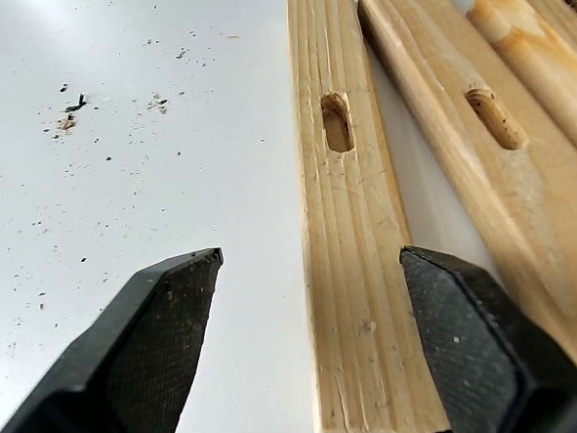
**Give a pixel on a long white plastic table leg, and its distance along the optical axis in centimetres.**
not visible

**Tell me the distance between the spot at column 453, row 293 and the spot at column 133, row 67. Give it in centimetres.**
20.6

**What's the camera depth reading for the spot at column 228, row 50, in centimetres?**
18.2

